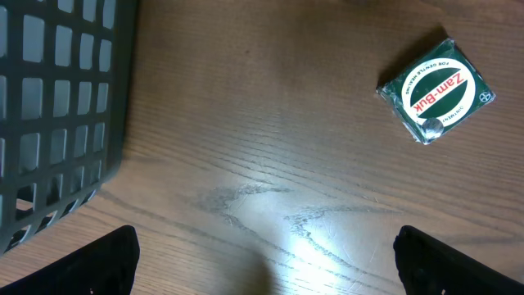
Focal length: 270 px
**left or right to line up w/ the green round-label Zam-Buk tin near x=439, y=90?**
Right

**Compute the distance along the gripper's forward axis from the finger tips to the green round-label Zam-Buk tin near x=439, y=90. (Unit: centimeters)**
14.3 centimeters

